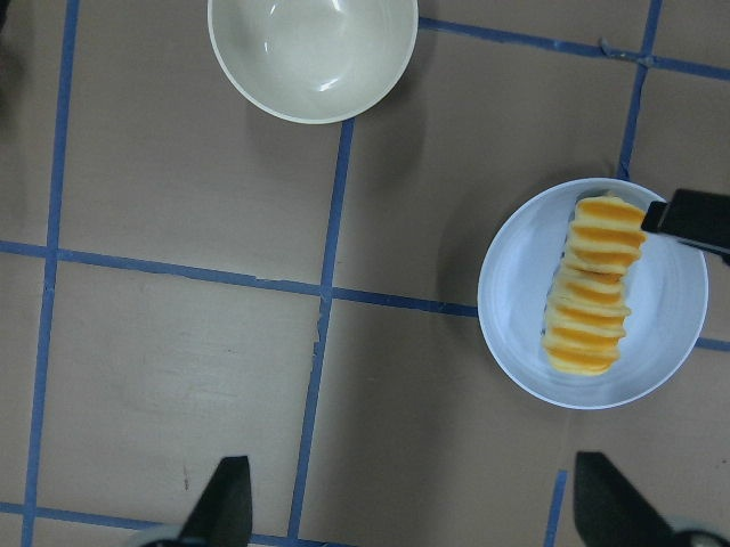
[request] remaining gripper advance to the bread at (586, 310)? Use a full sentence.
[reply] To be level with the bread at (586, 310), the gripper must still advance 0.28 metres.
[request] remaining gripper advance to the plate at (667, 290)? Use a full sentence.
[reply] To be level with the plate at (667, 290), the gripper must still advance 0.32 metres.
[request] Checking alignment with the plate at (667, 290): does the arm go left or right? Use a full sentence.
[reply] To bring the tool in line with the plate at (667, 290), nudge it right.
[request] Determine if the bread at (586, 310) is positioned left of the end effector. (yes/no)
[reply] No.
